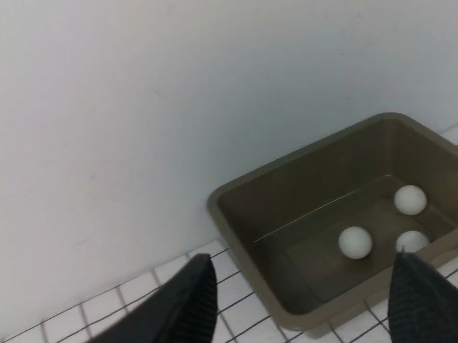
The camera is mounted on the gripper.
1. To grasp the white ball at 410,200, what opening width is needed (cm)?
Roughly 4.0 cm
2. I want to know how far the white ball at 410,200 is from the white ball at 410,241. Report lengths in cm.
Roughly 7.2 cm
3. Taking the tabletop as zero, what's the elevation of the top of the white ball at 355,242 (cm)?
Roughly 4.1 cm
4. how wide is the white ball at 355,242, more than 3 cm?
Yes
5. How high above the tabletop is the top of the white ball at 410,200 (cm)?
Roughly 4.2 cm
